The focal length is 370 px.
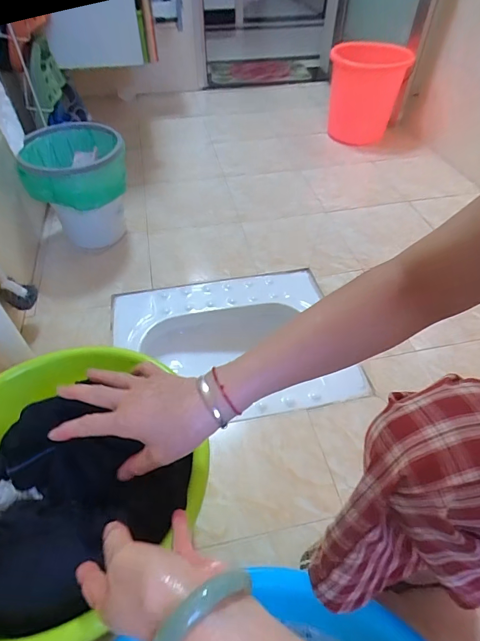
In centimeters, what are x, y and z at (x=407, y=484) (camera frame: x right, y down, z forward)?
(11.5, 11.2, 25.7)

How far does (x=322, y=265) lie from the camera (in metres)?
1.101

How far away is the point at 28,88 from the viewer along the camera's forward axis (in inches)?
40.44

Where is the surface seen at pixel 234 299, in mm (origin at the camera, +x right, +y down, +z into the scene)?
(-15, -57, 998)

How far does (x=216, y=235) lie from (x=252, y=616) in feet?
3.483

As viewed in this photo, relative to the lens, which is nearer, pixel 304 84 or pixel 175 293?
pixel 175 293

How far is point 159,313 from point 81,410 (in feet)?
2.000

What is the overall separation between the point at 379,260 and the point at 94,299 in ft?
2.736

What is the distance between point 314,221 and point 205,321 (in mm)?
536

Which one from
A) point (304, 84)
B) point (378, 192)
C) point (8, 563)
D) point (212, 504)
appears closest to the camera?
point (8, 563)

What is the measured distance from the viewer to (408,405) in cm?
27.7

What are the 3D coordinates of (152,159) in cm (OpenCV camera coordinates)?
(-32.2, -59.1, 137.8)

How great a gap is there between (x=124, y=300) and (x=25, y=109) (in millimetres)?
669

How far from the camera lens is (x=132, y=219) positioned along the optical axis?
1.223m

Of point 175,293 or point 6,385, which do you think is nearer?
point 6,385

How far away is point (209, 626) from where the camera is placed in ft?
0.627

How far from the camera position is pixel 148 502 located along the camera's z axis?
35.9 centimetres

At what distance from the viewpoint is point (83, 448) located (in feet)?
1.248

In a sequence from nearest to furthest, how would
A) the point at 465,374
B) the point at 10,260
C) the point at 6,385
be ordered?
the point at 6,385, the point at 465,374, the point at 10,260

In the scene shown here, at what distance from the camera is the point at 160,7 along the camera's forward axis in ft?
4.085

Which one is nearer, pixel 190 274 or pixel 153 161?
pixel 190 274

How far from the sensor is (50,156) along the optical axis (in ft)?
3.338

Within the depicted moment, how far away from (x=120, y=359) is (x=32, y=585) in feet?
0.823
